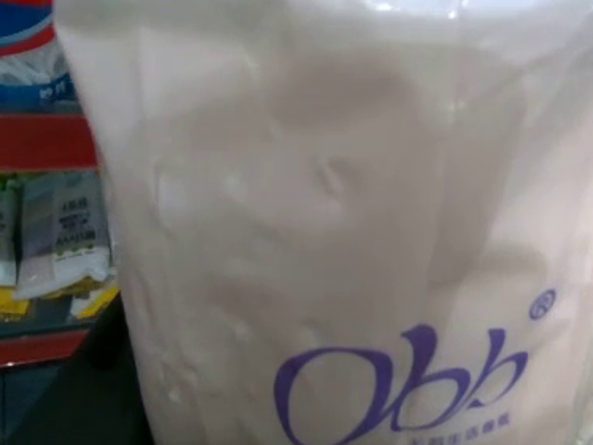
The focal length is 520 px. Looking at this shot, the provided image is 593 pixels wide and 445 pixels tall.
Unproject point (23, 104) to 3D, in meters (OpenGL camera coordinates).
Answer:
(-0.178, 0.077, -0.352)

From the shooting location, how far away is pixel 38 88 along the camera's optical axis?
1.139ft

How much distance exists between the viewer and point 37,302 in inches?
27.07

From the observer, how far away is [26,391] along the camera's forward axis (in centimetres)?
97.3

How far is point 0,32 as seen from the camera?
31.0 centimetres

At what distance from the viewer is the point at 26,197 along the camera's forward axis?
2.390 ft

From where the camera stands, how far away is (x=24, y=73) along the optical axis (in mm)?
337

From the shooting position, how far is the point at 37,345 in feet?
2.251

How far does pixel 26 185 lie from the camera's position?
73.8 centimetres

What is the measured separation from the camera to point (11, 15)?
30.4 cm

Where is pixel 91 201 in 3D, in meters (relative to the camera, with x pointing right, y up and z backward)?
(-0.270, 0.028, -0.704)

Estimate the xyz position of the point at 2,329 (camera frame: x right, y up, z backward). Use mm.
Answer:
(-369, -135, -671)
